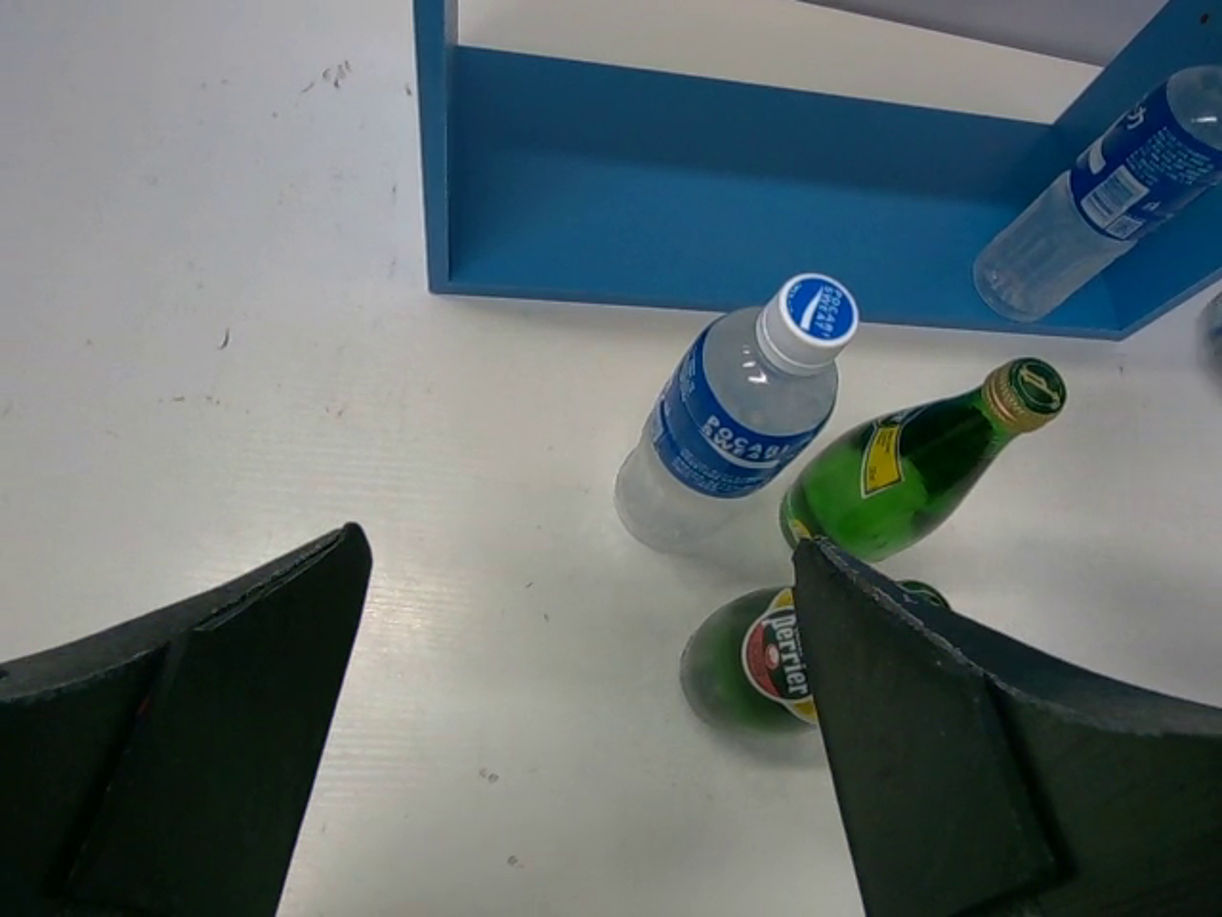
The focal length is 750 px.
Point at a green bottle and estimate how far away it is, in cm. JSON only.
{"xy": [739, 669], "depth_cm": 32.0}
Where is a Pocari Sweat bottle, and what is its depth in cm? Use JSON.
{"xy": [749, 396], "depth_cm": 27.9}
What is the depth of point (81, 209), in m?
0.43
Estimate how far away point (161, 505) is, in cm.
38.5
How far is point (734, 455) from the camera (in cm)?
30.2
